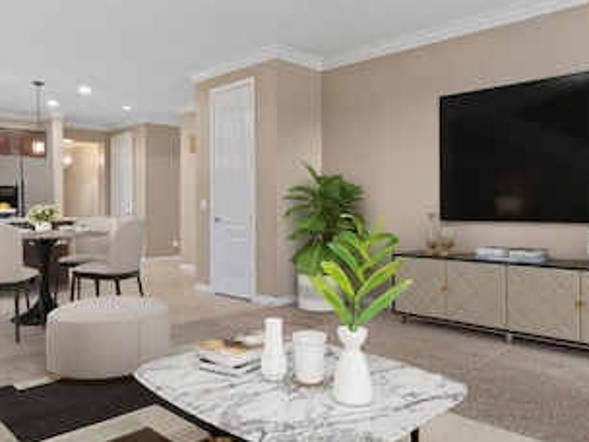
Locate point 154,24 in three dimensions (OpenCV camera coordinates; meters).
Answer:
(-1.24, -1.75, 4.61)

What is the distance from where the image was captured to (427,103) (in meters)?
4.89

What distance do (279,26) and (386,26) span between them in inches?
37.9

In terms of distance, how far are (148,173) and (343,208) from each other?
5083mm

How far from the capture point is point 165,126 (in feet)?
31.2

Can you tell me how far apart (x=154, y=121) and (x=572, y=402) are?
8021 mm

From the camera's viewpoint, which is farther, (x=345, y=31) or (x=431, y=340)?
(x=345, y=31)

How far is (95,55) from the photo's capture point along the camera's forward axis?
556 centimetres

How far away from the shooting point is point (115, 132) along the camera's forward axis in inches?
392

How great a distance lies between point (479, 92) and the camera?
177 inches

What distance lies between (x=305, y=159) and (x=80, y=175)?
7231 millimetres

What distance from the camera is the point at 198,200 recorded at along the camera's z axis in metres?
6.39

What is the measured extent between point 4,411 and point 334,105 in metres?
4.24

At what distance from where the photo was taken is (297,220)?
18.1ft

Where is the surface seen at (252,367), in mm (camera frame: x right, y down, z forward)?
(-165, 574, 2089)

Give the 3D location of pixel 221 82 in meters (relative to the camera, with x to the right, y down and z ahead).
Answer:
(-0.83, -1.59, 5.96)

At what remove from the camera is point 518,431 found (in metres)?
2.44

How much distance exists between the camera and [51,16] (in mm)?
4420

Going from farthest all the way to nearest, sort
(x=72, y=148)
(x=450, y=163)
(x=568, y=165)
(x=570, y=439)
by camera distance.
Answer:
(x=72, y=148), (x=450, y=163), (x=568, y=165), (x=570, y=439)

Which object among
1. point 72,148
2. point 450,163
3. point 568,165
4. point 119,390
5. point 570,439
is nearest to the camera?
point 570,439

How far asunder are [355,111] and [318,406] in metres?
4.20

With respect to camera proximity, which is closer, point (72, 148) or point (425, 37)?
point (425, 37)

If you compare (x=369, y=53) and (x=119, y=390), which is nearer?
(x=119, y=390)
